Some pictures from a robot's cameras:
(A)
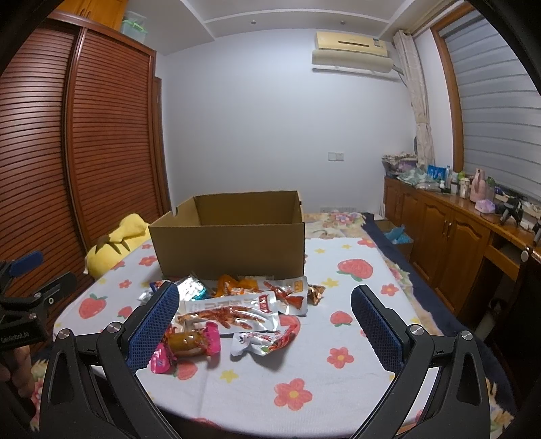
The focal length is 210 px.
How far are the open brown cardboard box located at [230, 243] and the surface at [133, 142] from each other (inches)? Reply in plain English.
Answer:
Just about 44.6 inches.
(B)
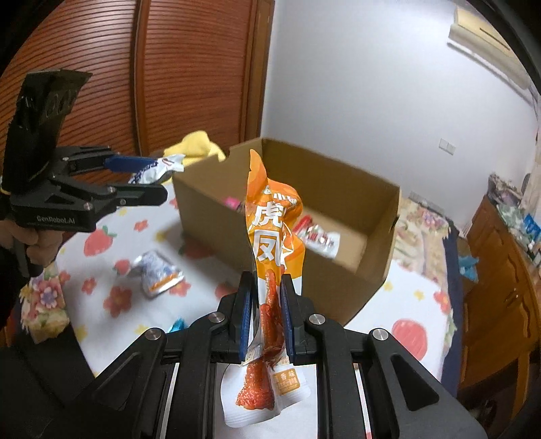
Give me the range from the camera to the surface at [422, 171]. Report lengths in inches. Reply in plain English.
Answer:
58.3 inches, roughly.
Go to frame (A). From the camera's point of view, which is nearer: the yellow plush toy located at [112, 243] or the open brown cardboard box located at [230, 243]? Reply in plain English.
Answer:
The closer one is the open brown cardboard box.
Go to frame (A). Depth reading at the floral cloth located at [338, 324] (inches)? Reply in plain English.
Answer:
It's 10.7 inches away.
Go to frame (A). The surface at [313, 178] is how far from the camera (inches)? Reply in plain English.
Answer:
The surface at [313, 178] sits about 84.2 inches away.
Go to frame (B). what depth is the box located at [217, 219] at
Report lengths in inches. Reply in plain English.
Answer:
Roughly 10.1 inches from the viewpoint.
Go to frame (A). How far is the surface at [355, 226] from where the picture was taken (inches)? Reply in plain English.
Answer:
52.3 inches, roughly.
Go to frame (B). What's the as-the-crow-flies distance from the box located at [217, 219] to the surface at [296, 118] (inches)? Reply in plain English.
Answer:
Estimated: 81.9 inches.
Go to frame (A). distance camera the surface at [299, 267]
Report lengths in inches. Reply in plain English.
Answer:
Roughly 14.5 inches.
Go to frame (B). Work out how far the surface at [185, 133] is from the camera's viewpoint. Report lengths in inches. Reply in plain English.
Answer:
About 36.4 inches.
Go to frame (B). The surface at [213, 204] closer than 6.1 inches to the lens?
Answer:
no
